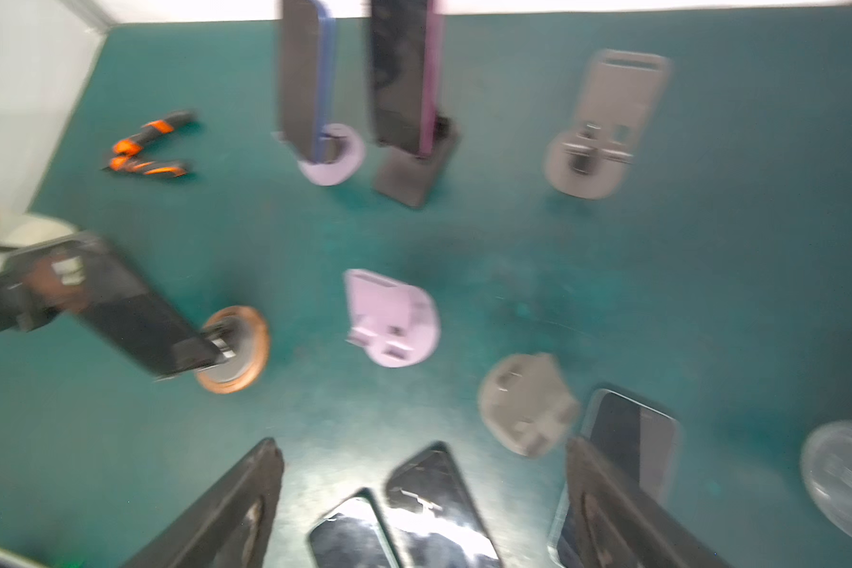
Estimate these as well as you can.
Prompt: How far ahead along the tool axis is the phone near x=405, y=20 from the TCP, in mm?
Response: Close to 274 millimetres.

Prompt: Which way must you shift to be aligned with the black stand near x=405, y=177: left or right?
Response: Going by the photo, left.

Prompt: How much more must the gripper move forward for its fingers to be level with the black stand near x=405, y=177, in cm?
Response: 34.5 centimetres.

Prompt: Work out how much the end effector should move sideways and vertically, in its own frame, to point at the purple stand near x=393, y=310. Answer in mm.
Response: The gripper should go 20 millimetres to the left and 62 millimetres down.

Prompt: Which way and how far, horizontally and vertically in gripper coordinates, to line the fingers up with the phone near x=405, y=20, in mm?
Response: To center the phone near x=405, y=20 on the tool axis, the gripper moves 10 millimetres to the left and 143 millimetres up.

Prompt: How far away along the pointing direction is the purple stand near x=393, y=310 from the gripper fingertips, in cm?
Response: 16.7 centimetres along the approach axis.

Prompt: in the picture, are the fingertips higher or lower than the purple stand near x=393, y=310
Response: The fingertips are lower in the picture.

